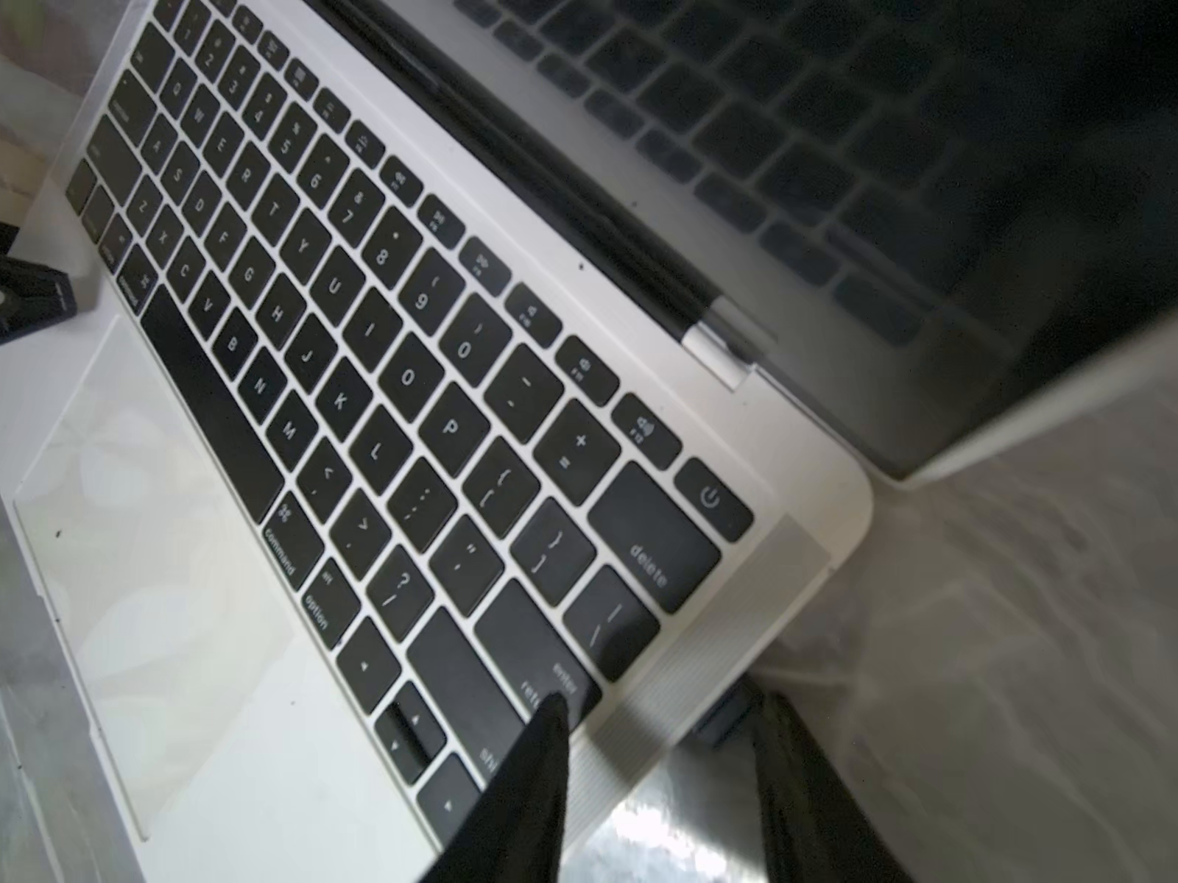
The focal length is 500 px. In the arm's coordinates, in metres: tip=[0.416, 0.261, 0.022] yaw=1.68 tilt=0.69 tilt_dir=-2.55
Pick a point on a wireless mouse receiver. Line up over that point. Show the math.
Wireless mouse receiver: pixel (725, 714)
Where the gripper would land: (660, 722)
Offset right in the picture ~ 0.012 m
Offset up in the picture ~ 0.003 m
Picture right, in the arm's axes = (cos(yaw), sin(yaw)) = (cos(1.68), sin(1.68)) = (-0.109, 0.994)
Picture up, in the arm's axes = (-sin(yaw), cos(yaw)) = (-0.994, -0.109)
Move = offset right * picture right + offset up * picture up = 0.012 * (-0.109, 0.994) + 0.003 * (-0.994, -0.109) = (-0.004, 0.012) m
Target = tip + move = (0.416, 0.261) + (-0.004, 0.012) = (0.412, 0.273) m
Length of the move = sqrt((-0.004)**2 + 0.012**2) = 0.013 m
Lined up before moving (within 0.02 m)? 0.013 < 0.02, so yes
